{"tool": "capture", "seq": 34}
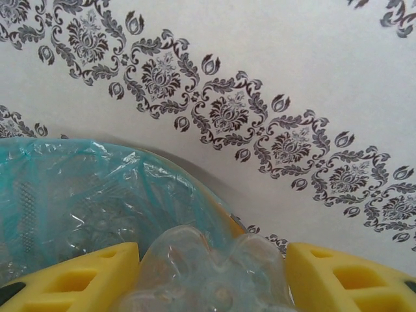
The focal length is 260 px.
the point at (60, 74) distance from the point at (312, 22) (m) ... 0.19
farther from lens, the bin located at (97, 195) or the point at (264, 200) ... point at (264, 200)
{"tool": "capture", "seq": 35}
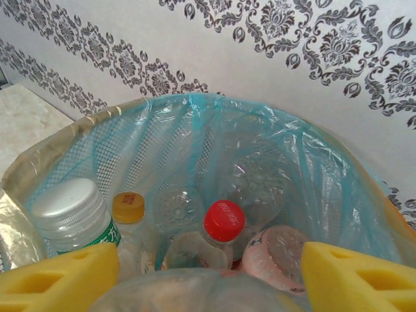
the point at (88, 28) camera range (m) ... 0.36
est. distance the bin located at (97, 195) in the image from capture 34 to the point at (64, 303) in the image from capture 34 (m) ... 0.15
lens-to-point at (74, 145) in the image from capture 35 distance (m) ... 0.17
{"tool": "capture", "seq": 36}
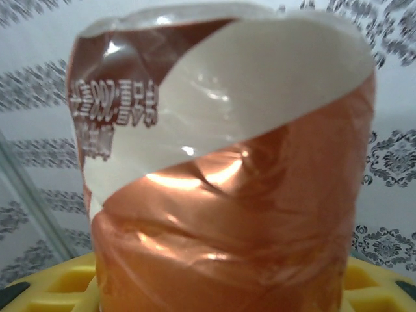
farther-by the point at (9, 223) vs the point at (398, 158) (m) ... 0.34
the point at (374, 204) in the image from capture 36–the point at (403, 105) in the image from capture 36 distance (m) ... 0.12
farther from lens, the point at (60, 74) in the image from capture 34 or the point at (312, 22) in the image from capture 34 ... point at (60, 74) in the image from capture 34
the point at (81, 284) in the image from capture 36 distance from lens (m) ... 0.07
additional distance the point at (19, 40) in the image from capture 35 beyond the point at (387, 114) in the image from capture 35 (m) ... 0.24
